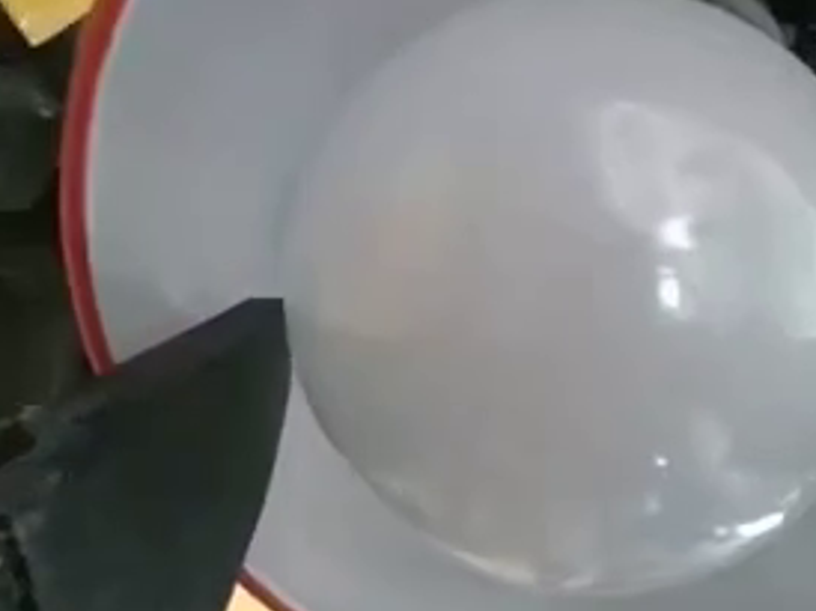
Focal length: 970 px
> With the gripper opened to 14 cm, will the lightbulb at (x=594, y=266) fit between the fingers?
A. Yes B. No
A
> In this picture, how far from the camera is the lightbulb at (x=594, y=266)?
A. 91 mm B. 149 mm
A
